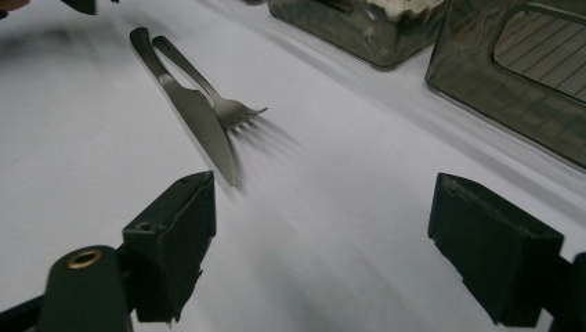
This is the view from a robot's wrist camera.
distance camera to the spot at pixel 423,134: 7 inches
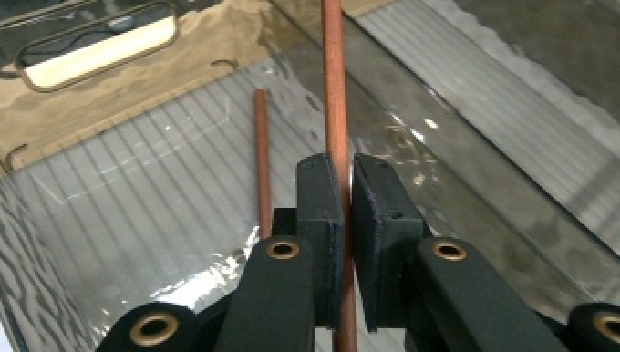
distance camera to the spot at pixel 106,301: 7 inches
